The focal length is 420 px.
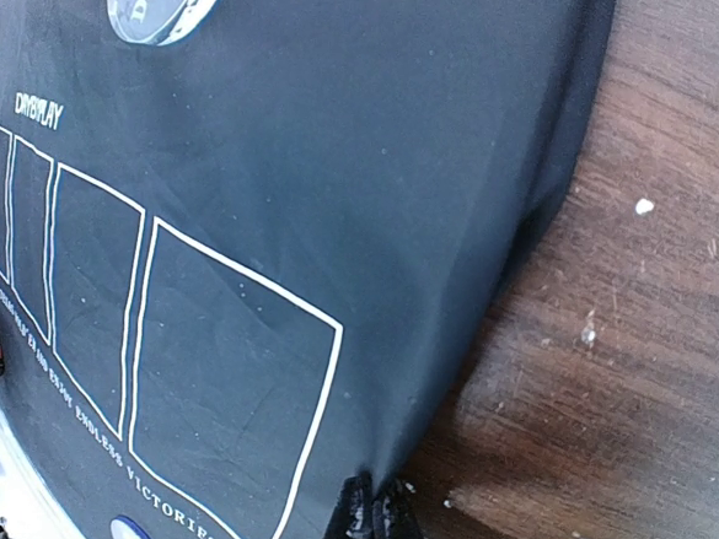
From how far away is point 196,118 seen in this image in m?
0.102

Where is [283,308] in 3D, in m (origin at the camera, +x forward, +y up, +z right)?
(0.096, -0.009, -0.018)

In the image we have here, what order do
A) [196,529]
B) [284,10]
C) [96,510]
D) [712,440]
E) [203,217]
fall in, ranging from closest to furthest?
[712,440] < [284,10] < [203,217] < [196,529] < [96,510]

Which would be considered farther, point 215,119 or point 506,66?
point 215,119

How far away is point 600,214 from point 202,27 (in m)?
0.109

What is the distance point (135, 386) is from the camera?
0.428 feet

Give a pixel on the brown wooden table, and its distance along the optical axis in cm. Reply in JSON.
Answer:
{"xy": [656, 350], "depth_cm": 6.4}

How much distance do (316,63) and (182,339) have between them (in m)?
0.084

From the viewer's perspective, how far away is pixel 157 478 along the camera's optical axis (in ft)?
0.438

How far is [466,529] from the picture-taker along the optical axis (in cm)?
8.5

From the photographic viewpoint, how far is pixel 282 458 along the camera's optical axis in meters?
0.102

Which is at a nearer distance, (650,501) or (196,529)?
(650,501)

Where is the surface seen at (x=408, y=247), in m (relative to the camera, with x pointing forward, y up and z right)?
(0.079, 0.004, 0.009)

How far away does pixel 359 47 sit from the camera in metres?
0.078

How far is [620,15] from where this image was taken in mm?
60

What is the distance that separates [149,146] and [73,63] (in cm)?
7.8

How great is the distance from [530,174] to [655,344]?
40mm

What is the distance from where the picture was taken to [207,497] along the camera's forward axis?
0.397 feet
